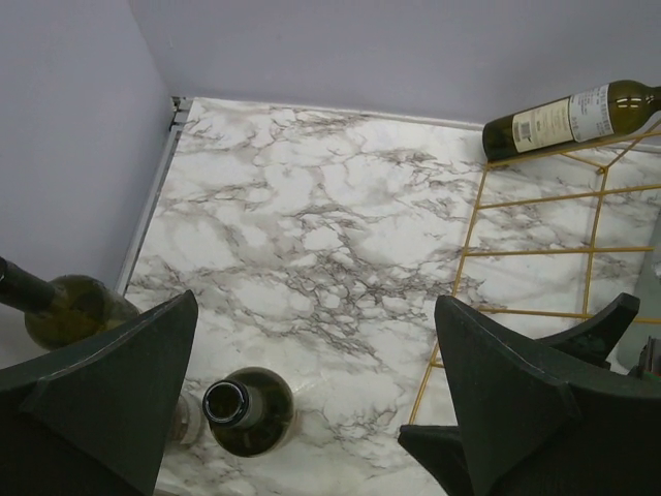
Q: Report fingertip-to-uncorked green bottle at [243, 407] range. Answer "n/a" if you can't see it.
A: approx. 0.135 m
